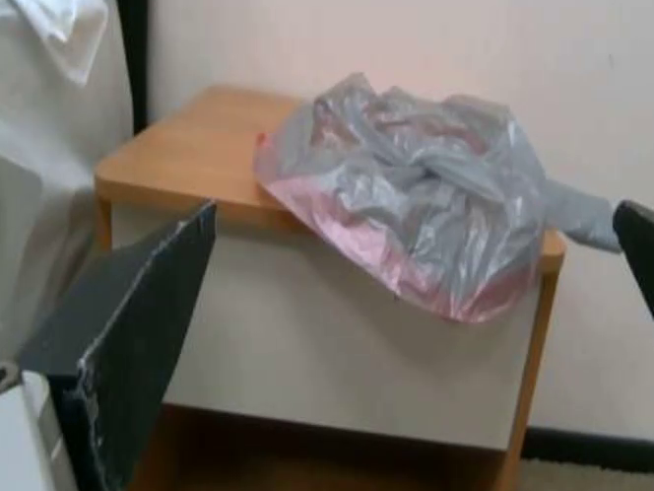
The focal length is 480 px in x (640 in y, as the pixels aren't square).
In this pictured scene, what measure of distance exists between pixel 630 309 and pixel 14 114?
0.840 m

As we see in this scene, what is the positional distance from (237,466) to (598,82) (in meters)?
0.650

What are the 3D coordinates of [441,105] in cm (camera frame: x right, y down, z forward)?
(11.6, -10.7, 47.4)

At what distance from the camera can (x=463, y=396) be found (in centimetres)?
42.4

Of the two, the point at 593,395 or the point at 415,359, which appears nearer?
the point at 415,359

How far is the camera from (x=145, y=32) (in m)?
0.660

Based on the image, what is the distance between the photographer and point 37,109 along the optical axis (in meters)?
0.424

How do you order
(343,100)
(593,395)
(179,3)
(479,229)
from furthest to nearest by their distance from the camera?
(593,395) > (179,3) > (343,100) > (479,229)

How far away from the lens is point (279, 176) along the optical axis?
1.163 ft

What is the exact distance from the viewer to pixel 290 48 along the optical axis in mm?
664

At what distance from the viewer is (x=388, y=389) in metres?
0.425

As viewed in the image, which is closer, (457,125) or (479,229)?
(479,229)

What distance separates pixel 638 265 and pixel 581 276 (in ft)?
2.342

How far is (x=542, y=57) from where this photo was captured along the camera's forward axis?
639 millimetres

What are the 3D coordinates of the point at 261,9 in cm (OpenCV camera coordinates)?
(-9.1, -24.5, 65.1)

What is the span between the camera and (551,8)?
619 millimetres

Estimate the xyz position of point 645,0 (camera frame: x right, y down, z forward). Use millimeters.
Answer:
(441, -254, 604)

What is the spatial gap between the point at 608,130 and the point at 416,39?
0.305 metres

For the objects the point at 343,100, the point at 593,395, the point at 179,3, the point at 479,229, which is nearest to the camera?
the point at 479,229

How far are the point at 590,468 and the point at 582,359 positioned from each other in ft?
0.554

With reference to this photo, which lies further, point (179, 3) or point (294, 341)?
point (179, 3)

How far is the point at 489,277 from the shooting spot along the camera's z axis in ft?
1.042

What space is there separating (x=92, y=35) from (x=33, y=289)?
185mm
